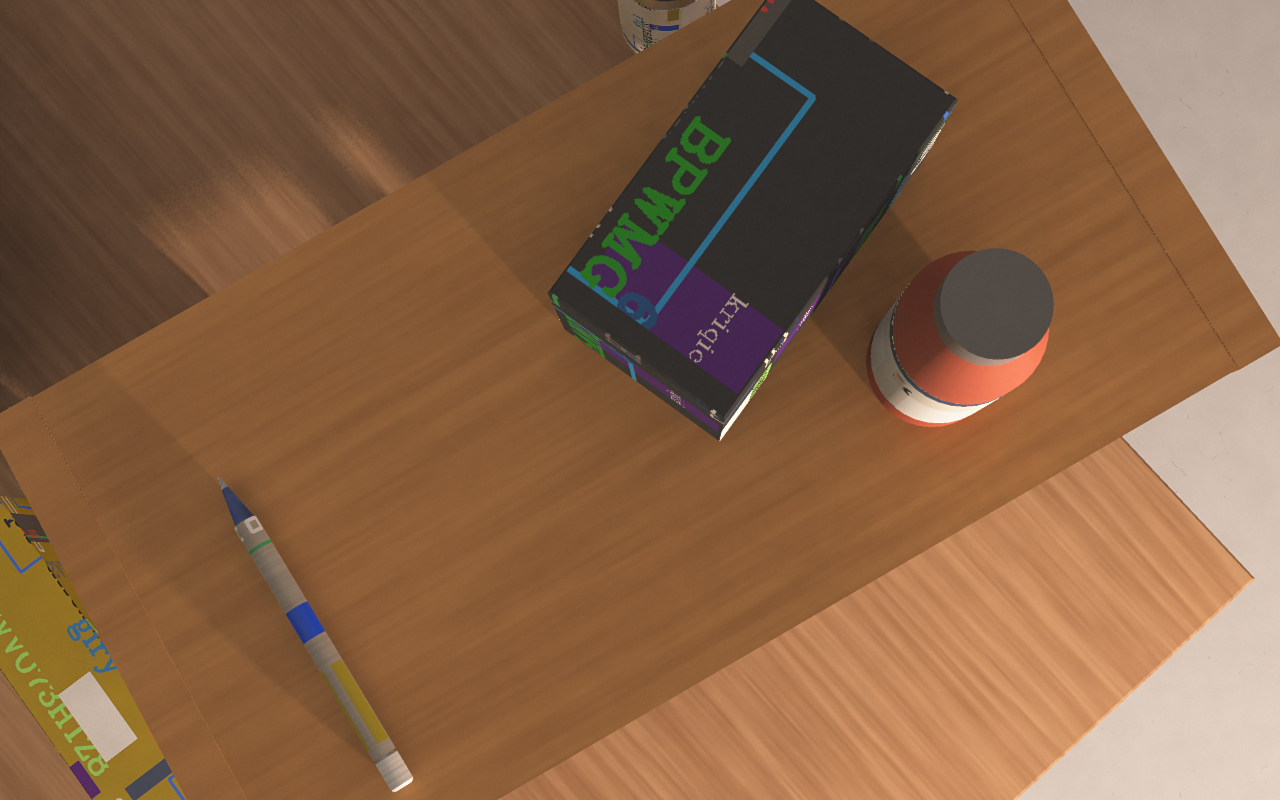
the box at pixel <750, 209> z distance from camera = 50.4 centimetres.
pixel <1257, 468>/the pen at pixel <317, 643> closer to camera = The pen at pixel <317, 643>.
estimated depth of the bottle at pixel <960, 336> = 45.0 centimetres.
